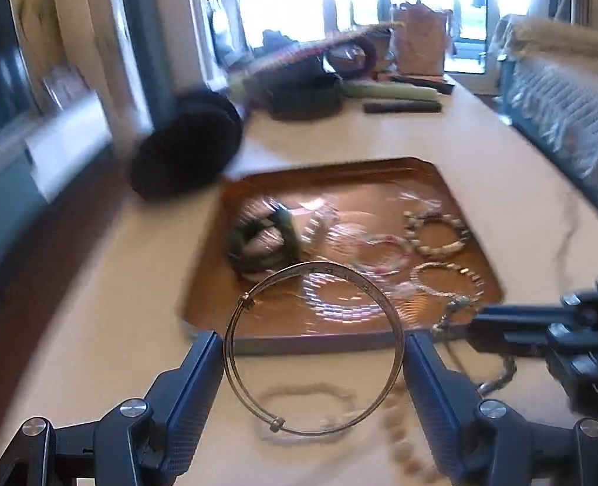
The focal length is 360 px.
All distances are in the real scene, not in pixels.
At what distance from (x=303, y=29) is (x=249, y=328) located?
3621mm

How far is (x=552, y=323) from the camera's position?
0.402ft

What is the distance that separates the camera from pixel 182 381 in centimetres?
8.7

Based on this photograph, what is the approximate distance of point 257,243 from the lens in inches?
12.51

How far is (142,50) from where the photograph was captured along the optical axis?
1.739 meters

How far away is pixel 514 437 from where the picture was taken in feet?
0.198

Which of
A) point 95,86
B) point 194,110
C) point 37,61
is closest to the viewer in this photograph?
point 194,110

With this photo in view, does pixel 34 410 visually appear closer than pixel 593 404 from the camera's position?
No

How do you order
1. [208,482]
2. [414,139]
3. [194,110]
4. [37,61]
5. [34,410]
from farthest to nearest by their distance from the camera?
[37,61]
[414,139]
[194,110]
[34,410]
[208,482]

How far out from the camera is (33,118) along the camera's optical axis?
3.696 ft

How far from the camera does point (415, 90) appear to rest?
0.643 m

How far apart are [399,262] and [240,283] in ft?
0.453

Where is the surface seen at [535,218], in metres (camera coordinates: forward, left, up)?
(0.334, -0.258, 0.027)

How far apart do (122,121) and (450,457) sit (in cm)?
198.0

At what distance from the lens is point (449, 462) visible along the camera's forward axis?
67mm

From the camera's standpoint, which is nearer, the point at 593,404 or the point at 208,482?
the point at 593,404

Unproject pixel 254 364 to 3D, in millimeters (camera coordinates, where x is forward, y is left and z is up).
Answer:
(243, 32, -85)

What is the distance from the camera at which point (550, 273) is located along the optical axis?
0.271 m

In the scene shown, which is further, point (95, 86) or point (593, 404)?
point (95, 86)

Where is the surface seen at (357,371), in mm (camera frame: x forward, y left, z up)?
(230, -39, -86)

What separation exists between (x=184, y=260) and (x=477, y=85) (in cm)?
234.3

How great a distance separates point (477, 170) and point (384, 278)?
9.54 inches

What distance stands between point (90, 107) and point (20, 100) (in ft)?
1.191
